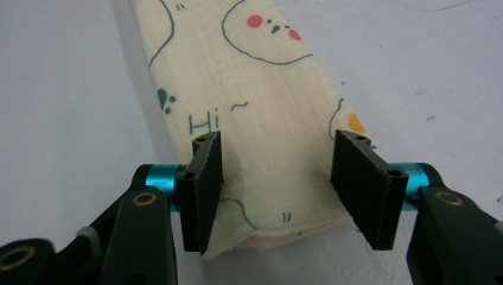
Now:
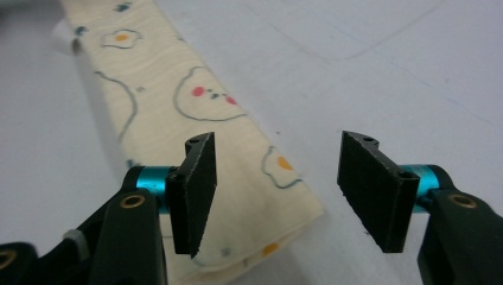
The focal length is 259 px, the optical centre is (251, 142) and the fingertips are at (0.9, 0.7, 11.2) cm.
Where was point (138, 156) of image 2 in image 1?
[172, 87]
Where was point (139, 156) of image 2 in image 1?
[173, 87]
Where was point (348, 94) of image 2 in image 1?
[432, 51]
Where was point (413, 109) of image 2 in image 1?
out of view
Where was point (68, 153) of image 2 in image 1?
[84, 68]
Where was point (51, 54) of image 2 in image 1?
out of view
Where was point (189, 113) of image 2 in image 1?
[241, 46]
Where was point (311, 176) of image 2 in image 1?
[381, 140]
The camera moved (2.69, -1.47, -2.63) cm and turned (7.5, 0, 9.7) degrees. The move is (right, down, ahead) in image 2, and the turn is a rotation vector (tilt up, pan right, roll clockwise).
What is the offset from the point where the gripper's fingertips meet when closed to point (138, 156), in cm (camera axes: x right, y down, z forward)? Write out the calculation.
In image 1: (172, 87)
Lens distortion: small
With the camera's turn undone = (172, 87) rotated by (-7.5, 0, -9.7) degrees = (168, 135)
Parallax in x = 168 - 138 = 30 px
Pixels from centre = 168 - 251 = -83 px
Depth = (focal length × move right - pixels from centre × move ahead) / parallax = (259 × 2.69 - (-83) × (-2.63)) / 30 = (696.71 - 218.29) / 30 = 478.42 / 30 = 15.9 cm
Right of the camera = (x - centre x) × depth / focal length = (138 - 251) × 15.9 / 259 = -6.9 cm
Down from the camera = (y - centre y) × depth / focal length = (156 - 142) × 15.9 / 259 = 0.9 cm
From the fingertips = (right, down, depth) - fingertips = (-6.9, 0.9, 15.9) - (0.9, 0.7, 11.2) = (-7.8, 0.2, 4.7) cm
Between the fingers? no
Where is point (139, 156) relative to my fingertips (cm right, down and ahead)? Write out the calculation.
In image 1: (173, 87)
Lens distortion: small
With the camera's turn undone = (173, 87) rotated by (-7.5, 0, -9.7) degrees = (169, 135)
Parallax in x = 169 - 139 = 30 px
Pixels from centre = 169 - 251 = -82 px
Depth = (focal length × move right - pixels from centre × move ahead) / parallax = (259 × 2.69 - (-82) × (-2.63)) / 30 = (696.71 - 215.66) / 30 = 481.05 / 30 = 16.0 cm
Right of the camera = (x - centre x) × depth / focal length = (139 - 251) × 16.0 / 259 = -6.9 cm
Down from the camera = (y - centre y) × depth / focal length = (156 - 142) × 16.0 / 259 = 0.9 cm
From the fingertips = (right, down, depth) - fingertips = (-6.9, 0.9, 16.0) - (0.9, 0.7, 11.2) = (-7.8, 0.2, 4.8) cm
Between the fingers? no
